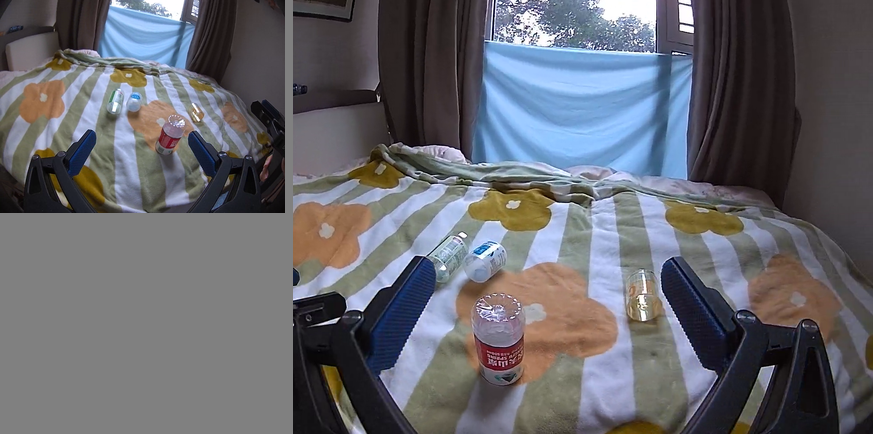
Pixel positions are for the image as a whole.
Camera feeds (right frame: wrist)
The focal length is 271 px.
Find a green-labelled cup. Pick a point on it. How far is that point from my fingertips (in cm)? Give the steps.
Where the fingertips would meet: at (550, 255), depth: about 12.9 cm
Green-labelled cup: at (450, 257), depth: about 46.9 cm
Forward = object depth - fingertip depth = 46.9 - 12.9 = 34.0 cm
Right of the fingertips: about -18.4 cm
Down from the fingertips: about 10.8 cm
Total distance = sqrt(forward^2 + right^2 + down^2) = sqrt(34.0^2 + (-18.4)^2 + 10.8^2) = 40.1 cm
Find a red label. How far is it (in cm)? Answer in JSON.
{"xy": [501, 358], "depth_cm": 25.3}
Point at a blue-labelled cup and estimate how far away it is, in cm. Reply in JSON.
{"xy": [485, 261], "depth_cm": 46.3}
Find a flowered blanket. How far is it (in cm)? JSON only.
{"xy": [590, 387], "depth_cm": 25.7}
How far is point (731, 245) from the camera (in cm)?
51.0
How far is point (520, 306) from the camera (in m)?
0.28
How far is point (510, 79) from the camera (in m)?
1.23
